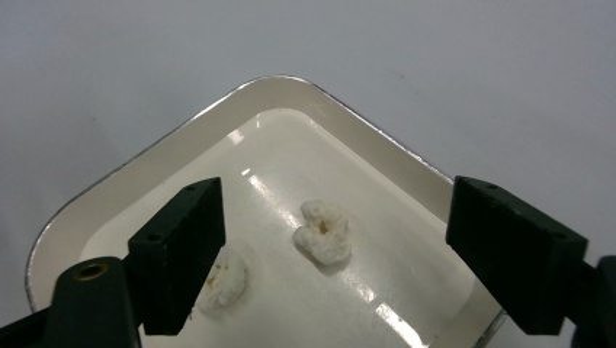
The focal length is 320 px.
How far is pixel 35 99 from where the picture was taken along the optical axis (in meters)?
0.215

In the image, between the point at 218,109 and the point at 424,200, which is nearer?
the point at 424,200

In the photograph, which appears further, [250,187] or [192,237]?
[250,187]

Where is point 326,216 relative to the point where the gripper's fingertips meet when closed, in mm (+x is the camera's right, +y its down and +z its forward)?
(-1, 11, 16)

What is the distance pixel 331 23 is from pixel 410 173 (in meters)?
0.136

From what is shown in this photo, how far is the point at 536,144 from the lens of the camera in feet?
0.484

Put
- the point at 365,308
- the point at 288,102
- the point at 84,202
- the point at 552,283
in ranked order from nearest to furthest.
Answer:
the point at 552,283 → the point at 365,308 → the point at 84,202 → the point at 288,102

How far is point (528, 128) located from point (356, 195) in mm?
92

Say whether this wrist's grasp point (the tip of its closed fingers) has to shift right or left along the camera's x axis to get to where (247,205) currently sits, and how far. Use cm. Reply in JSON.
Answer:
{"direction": "left", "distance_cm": 3.7}

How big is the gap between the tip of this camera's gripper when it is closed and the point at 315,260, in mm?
34

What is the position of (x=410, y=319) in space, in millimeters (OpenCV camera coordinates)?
(37, 53, 114)

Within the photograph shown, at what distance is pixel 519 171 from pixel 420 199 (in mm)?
49

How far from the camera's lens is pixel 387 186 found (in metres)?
0.144

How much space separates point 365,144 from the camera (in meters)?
0.147

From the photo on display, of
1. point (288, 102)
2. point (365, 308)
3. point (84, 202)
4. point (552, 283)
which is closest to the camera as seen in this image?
point (552, 283)

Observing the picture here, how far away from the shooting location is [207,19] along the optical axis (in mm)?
240

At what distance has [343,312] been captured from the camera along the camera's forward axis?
11.8 centimetres

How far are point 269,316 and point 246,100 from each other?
108 mm

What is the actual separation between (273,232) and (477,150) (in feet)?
0.339

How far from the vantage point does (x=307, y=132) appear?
0.167 meters

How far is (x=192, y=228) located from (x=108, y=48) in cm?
22.9

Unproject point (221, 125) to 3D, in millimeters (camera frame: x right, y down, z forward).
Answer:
(-46, -26, 168)

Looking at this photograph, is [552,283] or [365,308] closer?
[552,283]

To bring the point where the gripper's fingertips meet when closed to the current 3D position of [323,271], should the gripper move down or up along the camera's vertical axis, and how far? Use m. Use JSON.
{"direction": "down", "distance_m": 0.033}

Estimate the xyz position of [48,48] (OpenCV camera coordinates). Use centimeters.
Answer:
(-20.4, -9.9, 24.7)

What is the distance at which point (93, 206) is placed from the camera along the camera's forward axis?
146 millimetres

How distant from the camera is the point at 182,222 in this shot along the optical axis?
0.233ft
